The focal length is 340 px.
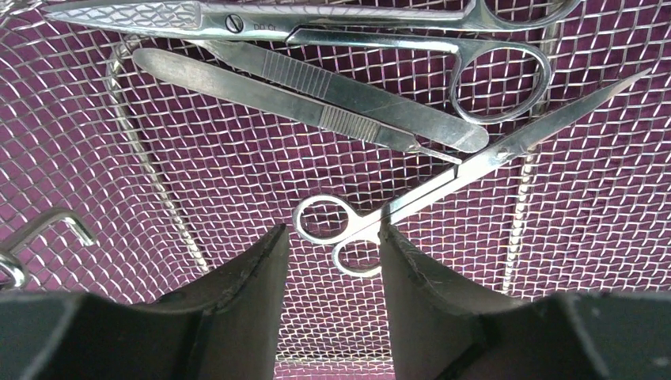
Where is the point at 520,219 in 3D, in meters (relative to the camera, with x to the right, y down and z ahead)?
(0.080, 0.012, 0.148)

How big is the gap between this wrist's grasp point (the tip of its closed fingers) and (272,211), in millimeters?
30

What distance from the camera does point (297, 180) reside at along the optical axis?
143 millimetres

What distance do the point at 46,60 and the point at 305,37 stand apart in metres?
0.095

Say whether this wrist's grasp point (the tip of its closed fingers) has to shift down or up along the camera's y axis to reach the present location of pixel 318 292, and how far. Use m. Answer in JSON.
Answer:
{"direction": "down", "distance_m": 0.038}

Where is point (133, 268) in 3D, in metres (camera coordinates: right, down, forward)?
(-0.096, 0.036, 0.158)

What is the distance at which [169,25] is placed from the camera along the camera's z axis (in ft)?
0.348

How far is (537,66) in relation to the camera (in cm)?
11.0

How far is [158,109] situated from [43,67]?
0.041 metres

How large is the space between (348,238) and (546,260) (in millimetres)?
94

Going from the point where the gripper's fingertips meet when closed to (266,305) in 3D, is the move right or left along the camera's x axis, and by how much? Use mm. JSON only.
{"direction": "left", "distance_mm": 20}

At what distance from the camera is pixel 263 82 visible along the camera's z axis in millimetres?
118

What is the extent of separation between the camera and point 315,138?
0.132 metres

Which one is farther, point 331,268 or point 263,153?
point 331,268

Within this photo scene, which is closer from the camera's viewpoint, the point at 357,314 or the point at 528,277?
the point at 528,277

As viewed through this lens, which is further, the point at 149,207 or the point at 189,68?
the point at 149,207

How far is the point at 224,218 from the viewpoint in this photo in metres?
0.161

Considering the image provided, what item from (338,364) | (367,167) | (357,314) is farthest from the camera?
(338,364)

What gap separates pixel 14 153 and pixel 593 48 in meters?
0.196

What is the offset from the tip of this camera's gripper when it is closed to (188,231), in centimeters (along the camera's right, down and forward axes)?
(-7.1, 0.2, 1.7)

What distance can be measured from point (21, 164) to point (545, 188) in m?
0.196

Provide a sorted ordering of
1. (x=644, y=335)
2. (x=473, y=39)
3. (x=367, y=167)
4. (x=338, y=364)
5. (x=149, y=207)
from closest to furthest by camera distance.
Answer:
1. (x=644, y=335)
2. (x=473, y=39)
3. (x=367, y=167)
4. (x=149, y=207)
5. (x=338, y=364)

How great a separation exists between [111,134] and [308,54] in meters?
0.090

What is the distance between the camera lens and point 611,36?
103mm

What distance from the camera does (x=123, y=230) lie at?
154mm

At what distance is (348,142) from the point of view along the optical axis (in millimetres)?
131

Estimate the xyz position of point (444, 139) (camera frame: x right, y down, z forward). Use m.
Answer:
(0.039, -0.019, 0.123)
